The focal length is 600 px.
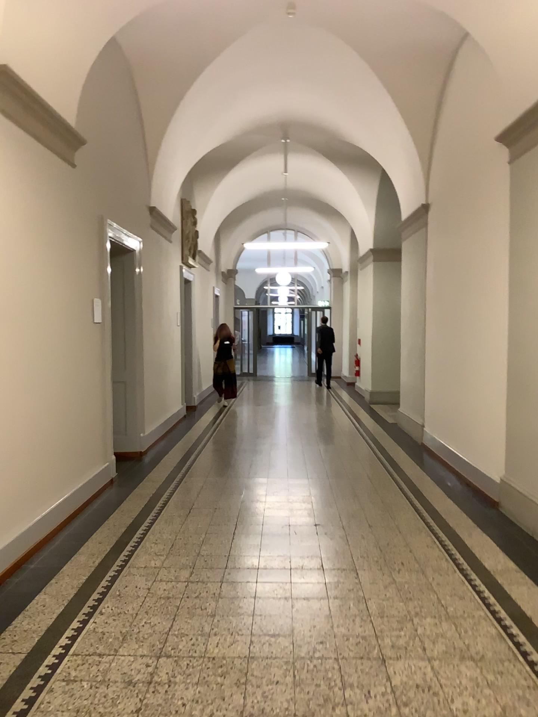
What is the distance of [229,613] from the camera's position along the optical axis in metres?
3.09

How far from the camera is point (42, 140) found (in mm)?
4086

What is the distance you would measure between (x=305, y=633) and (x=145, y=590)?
3.20 feet

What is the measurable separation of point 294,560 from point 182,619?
0.97 m

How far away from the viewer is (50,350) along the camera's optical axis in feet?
14.1

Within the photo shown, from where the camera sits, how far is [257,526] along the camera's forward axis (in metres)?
4.41

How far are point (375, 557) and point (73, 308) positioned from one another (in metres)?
2.96

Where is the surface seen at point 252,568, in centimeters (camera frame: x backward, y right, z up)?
(-366, -11, -130)

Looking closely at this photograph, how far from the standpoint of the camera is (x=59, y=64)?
175 inches

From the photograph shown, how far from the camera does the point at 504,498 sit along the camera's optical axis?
15.7 feet

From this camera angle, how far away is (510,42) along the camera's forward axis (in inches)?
180

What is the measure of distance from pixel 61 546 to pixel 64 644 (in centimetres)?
126

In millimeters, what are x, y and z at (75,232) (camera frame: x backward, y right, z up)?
(-4879, -1584, 1010)

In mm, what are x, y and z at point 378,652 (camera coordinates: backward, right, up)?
(-2719, 491, -1345)

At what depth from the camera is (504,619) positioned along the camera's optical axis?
3027 millimetres

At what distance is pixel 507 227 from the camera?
4637mm
